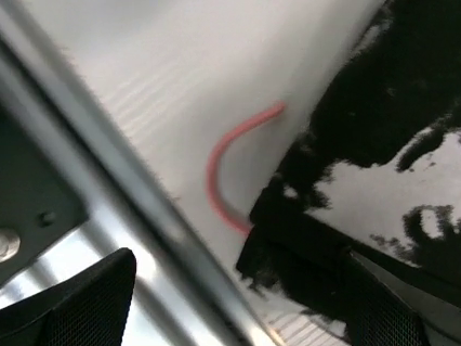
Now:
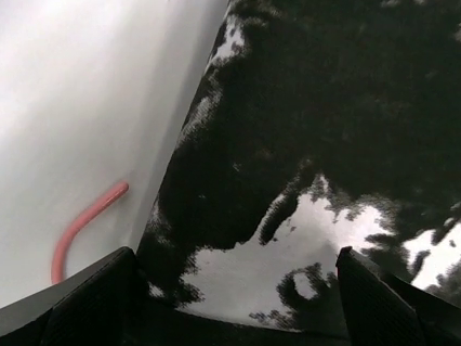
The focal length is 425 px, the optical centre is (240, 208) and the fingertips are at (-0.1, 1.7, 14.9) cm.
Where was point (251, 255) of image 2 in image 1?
[385, 179]
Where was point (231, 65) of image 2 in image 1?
out of view
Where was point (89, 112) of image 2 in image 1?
[267, 37]
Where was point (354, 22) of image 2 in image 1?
out of view
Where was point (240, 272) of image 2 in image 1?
[371, 193]
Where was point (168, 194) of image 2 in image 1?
[320, 110]
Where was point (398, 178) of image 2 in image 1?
out of view
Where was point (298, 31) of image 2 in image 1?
out of view
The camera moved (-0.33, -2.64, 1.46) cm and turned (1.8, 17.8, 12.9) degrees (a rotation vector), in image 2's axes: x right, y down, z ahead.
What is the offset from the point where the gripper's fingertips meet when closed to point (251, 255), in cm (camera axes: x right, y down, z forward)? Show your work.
Same point in image 1: (385, 179)
Lens distortion: small
Without the rotation = (385, 179) rotated by (-1.8, -17.8, -12.9) degrees = (241, 178)
Shift in y = 178 - 255 = -77 px
Pixels from centre = 178 - 208 = -30 px
Depth = (focal length · move down - pixels from centre · move ahead) / shift = (425 · (-2.64) - (-30) · 1.46) / (-77) = (-1122 - (-43.8)) / (-77) = -1078.2 / (-77) = 14.0 cm
Right of the camera = (x - centre x) · depth / focal length = (251 - 240) · 14.0 / 425 = 0.4 cm
Down from the camera = (y - centre y) · depth / focal length = (255 - 208) · 14.0 / 425 = 1.5 cm
Offset = (right, down, depth) - fingertips = (0.4, 1.5, 14.0) - (-0.1, 1.7, 14.9) = (0.5, -0.2, -0.9) cm
Between the fingers? yes
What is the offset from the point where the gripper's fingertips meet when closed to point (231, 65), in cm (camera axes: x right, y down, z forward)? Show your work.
Same point in image 1: out of view, so can't triangulate
Depth ≈ 13.5 cm
Right of the camera = (x - centre x) · depth / focal length = (231 - 240) · 13.5 / 425 = -0.3 cm
Down from the camera = (y - centre y) · depth / focal length = (65 - 208) · 13.5 / 425 = -4.5 cm
Offset = (right, down, depth) - fingertips = (-0.3, -4.5, 13.5) - (-0.1, 1.7, 14.9) = (-0.2, -6.2, -1.4) cm
Between the fingers? no
